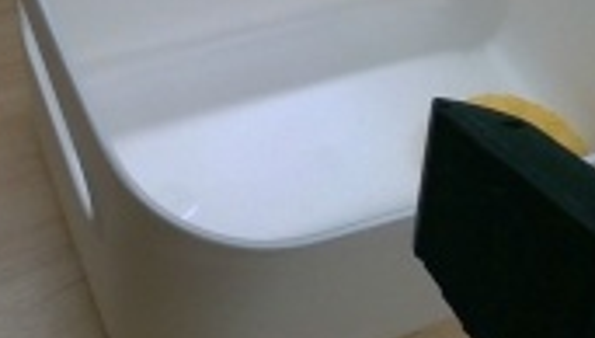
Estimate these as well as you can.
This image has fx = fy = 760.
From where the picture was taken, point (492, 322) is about 93 millimeters away.
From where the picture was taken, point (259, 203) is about 335 millimeters away.
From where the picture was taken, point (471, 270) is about 96 millimeters away.
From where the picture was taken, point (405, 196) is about 354 millimeters away.
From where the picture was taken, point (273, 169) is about 346 millimeters away.
